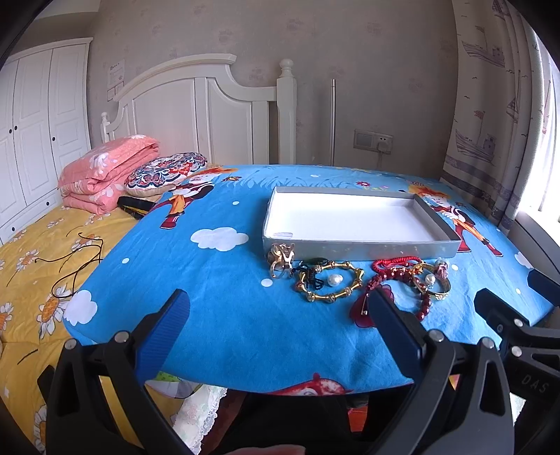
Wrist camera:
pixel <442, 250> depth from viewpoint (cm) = 24.7
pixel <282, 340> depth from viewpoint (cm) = 17.5
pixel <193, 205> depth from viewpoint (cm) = 41.1
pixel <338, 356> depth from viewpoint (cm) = 15.7
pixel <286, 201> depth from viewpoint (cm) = 39.2
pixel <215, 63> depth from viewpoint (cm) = 79.0
